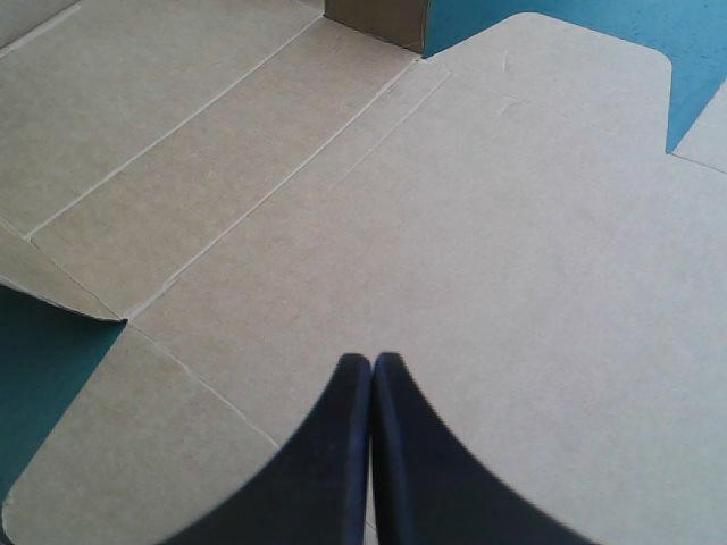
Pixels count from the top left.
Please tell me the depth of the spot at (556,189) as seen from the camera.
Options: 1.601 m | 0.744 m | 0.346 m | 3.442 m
0.346 m
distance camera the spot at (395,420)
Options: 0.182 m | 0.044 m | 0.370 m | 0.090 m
0.090 m
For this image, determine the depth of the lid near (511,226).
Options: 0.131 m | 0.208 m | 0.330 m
0.330 m
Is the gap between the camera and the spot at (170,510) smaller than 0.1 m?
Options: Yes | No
No
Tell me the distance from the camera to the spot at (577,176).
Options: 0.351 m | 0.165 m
0.351 m
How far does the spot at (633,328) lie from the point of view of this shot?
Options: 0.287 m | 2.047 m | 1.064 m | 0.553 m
0.287 m
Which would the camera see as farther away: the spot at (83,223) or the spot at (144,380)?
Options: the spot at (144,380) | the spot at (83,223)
the spot at (83,223)
